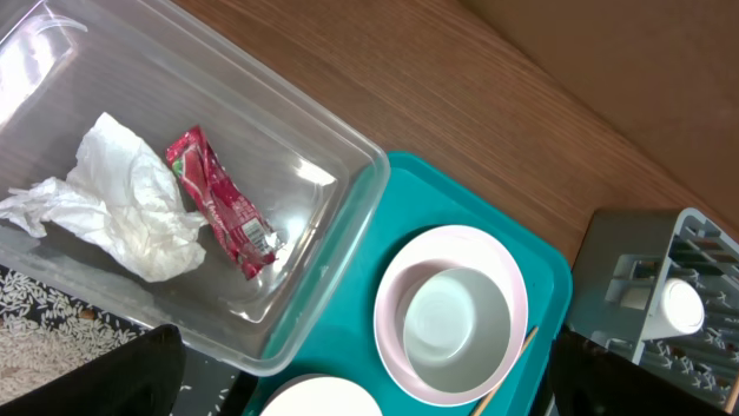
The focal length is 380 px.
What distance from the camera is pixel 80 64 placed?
31.6cm

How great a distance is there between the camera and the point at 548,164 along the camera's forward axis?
48.6 centimetres

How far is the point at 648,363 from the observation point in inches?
19.54

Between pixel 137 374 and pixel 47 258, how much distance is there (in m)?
0.274

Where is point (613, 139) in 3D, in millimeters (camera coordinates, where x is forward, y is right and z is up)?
(529, 340, 95)

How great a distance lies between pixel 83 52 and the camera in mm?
317

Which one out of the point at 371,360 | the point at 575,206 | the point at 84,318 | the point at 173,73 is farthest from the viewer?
the point at 575,206

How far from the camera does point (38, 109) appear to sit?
30.4cm

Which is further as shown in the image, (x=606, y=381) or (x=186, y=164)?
(x=186, y=164)

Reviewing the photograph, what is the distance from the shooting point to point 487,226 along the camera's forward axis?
1.464 ft

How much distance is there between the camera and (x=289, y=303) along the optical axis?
0.355 metres

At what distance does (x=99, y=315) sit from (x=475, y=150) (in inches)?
15.87

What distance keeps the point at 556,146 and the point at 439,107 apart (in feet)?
0.579

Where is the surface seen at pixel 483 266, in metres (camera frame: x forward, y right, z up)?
(0.429, 0.128, -0.066)

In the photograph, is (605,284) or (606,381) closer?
(606,381)

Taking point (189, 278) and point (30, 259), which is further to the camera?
point (189, 278)

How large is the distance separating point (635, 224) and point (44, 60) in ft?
1.988

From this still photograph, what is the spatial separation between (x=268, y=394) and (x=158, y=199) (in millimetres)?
197

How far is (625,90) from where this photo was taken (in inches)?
18.15

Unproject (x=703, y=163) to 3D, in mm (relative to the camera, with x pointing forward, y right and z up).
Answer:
(504, 443, 60)

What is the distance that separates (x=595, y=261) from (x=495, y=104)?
0.745 feet

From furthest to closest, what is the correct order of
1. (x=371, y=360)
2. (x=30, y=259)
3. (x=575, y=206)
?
(x=575, y=206) → (x=371, y=360) → (x=30, y=259)

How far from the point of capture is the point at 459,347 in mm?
411
